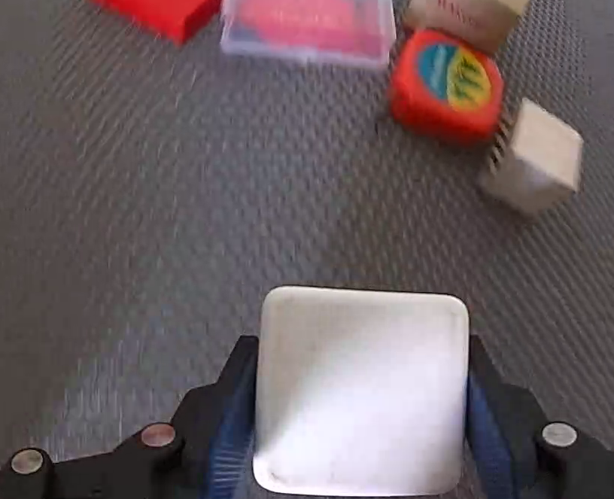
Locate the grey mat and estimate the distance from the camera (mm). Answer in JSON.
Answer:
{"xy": [65, 191], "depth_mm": 146}

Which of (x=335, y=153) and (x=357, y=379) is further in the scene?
(x=335, y=153)

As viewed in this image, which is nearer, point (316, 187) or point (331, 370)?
point (331, 370)

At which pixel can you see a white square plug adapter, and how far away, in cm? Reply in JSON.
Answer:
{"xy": [362, 390], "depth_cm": 9.8}

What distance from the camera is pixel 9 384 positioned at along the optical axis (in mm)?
126

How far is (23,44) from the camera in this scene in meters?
0.156

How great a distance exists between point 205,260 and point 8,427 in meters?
0.091

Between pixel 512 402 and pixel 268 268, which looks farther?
pixel 268 268

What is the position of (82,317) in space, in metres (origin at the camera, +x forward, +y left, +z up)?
(0.137, 0.073, -0.023)

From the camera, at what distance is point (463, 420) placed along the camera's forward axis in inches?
3.72

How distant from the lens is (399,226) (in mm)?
165

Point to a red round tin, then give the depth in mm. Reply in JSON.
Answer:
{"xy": [445, 82], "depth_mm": 176}

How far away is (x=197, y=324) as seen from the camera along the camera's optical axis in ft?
0.471

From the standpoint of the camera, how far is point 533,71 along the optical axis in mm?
200

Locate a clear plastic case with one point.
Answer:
[309, 18]

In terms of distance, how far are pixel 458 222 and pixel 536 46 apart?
0.122 m

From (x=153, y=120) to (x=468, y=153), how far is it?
0.410 feet

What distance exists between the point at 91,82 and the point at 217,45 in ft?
0.175

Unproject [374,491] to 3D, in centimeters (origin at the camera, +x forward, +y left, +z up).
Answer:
(9.2, -1.4, -5.4)

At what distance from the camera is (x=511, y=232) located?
0.173m

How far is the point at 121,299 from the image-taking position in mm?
141
